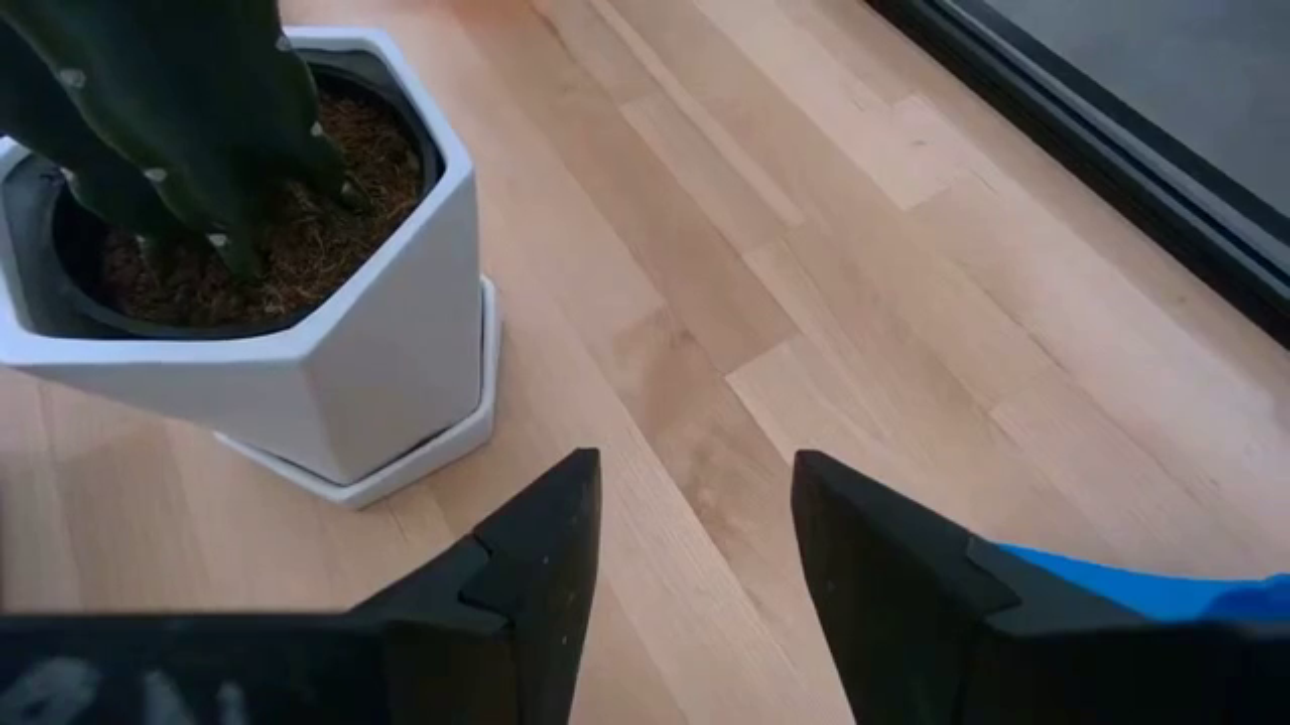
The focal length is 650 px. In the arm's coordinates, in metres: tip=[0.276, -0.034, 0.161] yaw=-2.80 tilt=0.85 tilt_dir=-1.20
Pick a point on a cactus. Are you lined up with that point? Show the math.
Cactus: pixel (182, 71)
Spot straight below the gripper: (688, 607)
Error right in the picture ≈ -0.111 m
Error up in the picture ≈ 0.088 m
Picture right, in the arm's axes = (cos(yaw), sin(yaw)) = (cos(-2.80), sin(-2.80)) = (-0.942, -0.335)
Picture up, in the arm's axes = (-sin(yaw), cos(yaw)) = (0.335, -0.942)
Move = error right * picture right + error up * picture up = -0.111 * (-0.942, -0.335) + 0.088 * (0.335, -0.942) = (0.134, -0.046) m
New position = tip + move = (0.276, -0.034) + (0.134, -0.046) = (0.410, -0.080) m
Distance to move = sqrt(0.134^2 + (-0.046)^2) = 0.142 m
Lined up (within 0.02 m)? 0.142 >= 0.02, so no
